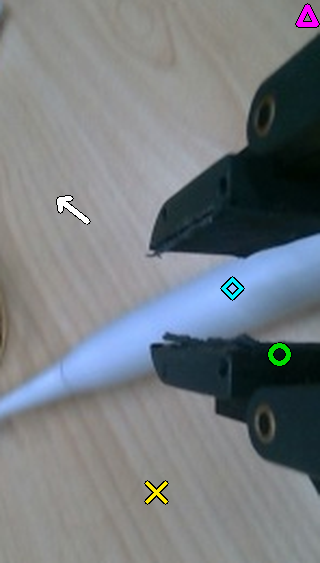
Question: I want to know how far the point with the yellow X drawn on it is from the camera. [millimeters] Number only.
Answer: 175

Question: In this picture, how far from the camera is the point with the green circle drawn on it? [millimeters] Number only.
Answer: 75

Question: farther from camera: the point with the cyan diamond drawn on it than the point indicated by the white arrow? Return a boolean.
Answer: False

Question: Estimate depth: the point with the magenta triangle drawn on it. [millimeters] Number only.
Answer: 174

